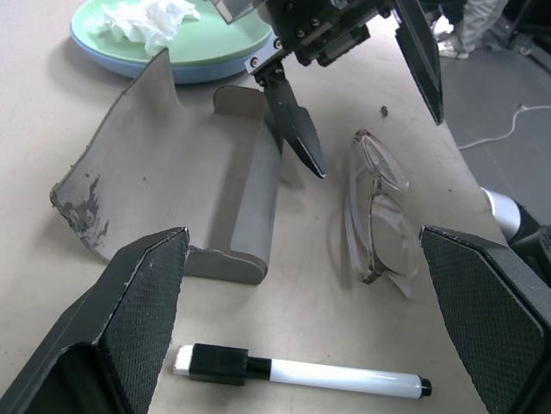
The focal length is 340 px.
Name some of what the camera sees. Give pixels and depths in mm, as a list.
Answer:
- crumpled tissue (151, 20): 299 mm

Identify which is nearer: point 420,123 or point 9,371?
point 9,371

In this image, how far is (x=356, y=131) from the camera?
0.887 ft

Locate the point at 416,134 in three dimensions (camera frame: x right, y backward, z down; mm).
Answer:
(116, -279, -61)

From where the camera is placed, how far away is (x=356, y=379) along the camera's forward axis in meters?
0.137

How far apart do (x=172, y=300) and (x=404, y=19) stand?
158 millimetres

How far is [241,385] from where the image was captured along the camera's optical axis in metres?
0.136

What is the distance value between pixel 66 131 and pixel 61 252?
0.346ft

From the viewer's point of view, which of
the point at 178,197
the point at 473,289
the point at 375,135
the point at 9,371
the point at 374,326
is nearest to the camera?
the point at 473,289

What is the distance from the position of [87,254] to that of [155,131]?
3.51 inches

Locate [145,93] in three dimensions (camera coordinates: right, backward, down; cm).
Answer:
(-7.8, -20.0, -6.9)

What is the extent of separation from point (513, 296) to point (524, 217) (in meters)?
0.367

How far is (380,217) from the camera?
0.211m

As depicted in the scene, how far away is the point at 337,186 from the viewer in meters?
0.224

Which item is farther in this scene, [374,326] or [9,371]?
[374,326]

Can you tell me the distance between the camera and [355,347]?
156 mm

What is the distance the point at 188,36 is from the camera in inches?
13.22

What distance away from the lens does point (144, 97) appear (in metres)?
0.199
